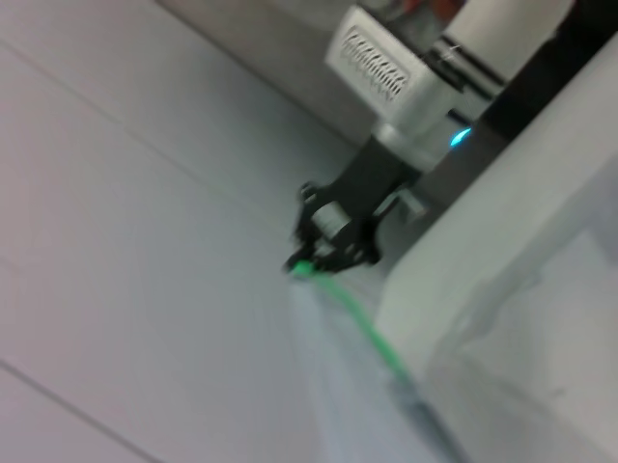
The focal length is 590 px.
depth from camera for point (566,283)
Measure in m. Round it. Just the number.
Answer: 0.45
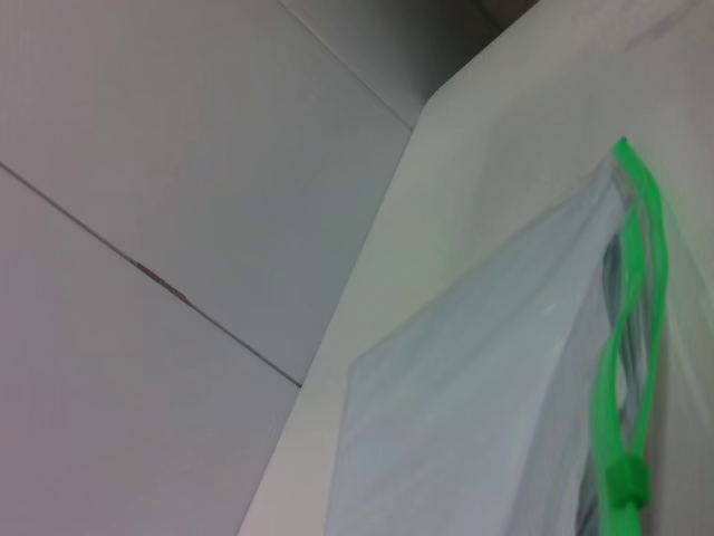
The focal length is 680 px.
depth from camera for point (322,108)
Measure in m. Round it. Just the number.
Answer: 0.74
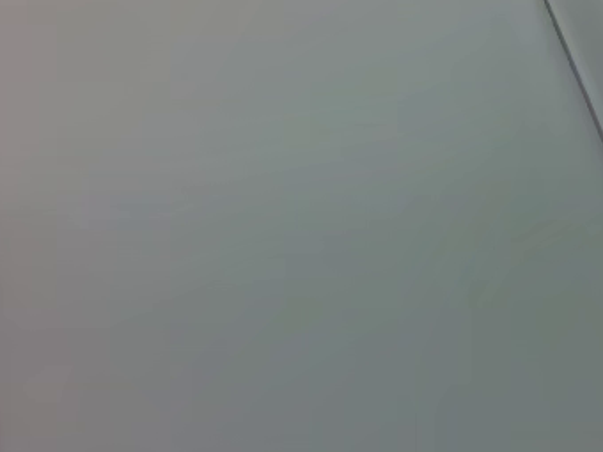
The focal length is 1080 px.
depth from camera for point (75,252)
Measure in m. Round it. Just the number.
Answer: 0.52
